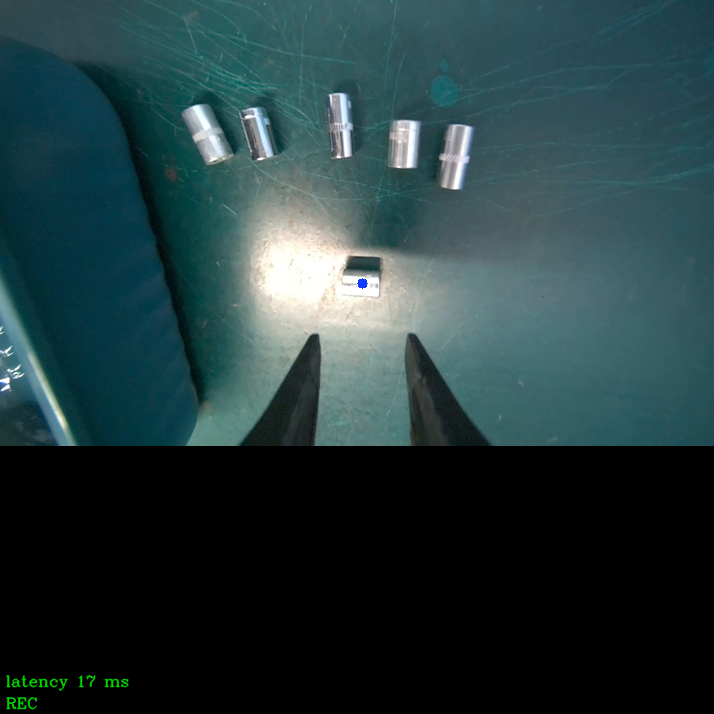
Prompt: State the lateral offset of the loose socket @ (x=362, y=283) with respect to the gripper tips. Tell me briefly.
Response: Looks like 3 mm to the right.

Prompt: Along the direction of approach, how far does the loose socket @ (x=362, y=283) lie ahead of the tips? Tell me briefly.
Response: Looks like 36 mm.

